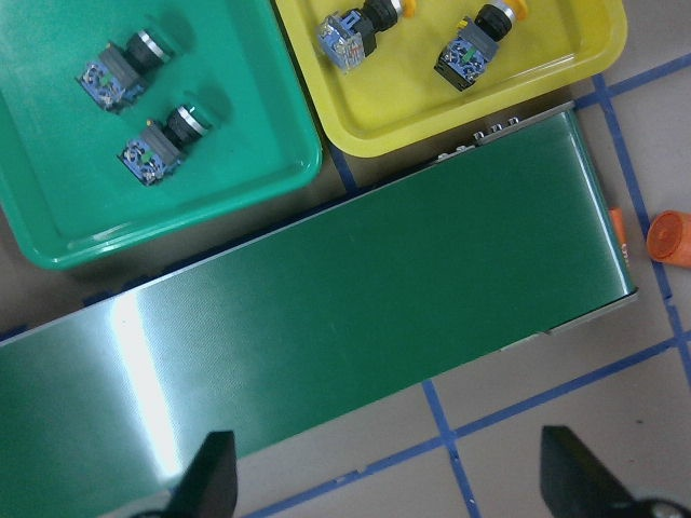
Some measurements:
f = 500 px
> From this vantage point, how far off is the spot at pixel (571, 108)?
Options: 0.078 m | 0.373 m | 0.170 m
0.373 m
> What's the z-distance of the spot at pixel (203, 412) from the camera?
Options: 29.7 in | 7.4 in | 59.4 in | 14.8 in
14.8 in
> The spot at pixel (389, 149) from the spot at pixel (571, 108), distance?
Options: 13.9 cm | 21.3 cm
13.9 cm
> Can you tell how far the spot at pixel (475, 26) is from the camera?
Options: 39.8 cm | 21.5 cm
39.8 cm
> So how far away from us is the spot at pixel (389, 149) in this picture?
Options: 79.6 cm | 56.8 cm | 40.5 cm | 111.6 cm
40.5 cm
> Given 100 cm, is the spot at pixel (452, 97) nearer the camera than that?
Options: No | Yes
Yes
